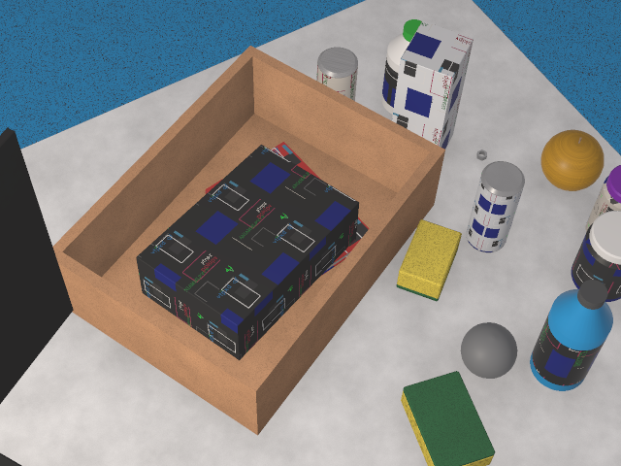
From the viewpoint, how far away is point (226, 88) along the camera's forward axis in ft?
4.571

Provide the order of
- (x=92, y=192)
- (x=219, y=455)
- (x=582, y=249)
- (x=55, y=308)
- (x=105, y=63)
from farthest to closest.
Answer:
(x=105, y=63), (x=92, y=192), (x=582, y=249), (x=219, y=455), (x=55, y=308)

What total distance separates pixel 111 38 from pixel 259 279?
68.24 inches

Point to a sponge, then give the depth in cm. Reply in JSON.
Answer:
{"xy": [428, 260], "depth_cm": 133.8}

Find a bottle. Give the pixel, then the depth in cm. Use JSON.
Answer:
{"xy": [571, 337], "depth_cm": 118.6}

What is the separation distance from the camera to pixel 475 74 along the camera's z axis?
1.563 m

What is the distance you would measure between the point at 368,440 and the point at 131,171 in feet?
1.406

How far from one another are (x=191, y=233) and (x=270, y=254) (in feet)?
0.323

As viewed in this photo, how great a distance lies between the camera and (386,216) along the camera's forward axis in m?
1.276

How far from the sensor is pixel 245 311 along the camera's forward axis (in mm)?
1205

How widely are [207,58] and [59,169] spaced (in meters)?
1.374

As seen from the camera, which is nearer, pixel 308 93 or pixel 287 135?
pixel 308 93

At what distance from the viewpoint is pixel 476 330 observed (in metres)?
1.264

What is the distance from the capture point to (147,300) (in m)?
1.340

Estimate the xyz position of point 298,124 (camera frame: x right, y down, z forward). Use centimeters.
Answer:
(-1.7, -14.7, 146.3)

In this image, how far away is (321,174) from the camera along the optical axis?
145.4 centimetres

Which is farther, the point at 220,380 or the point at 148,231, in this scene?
the point at 148,231

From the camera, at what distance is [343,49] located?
4.600 feet

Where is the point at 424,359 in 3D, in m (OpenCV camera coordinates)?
(0.139, 0.154, 1.307)
